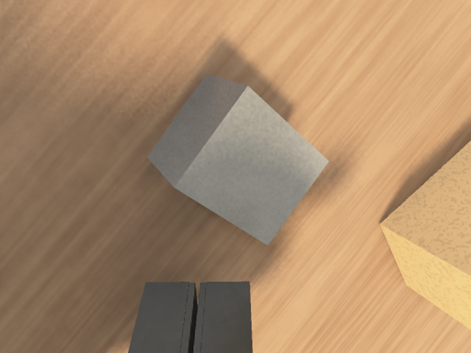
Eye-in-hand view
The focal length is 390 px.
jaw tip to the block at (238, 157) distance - 1.7 in
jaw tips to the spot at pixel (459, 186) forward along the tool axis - 1.8 in
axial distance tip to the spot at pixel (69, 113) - 0.4 in
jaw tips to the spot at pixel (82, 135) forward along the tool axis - 0.4 in
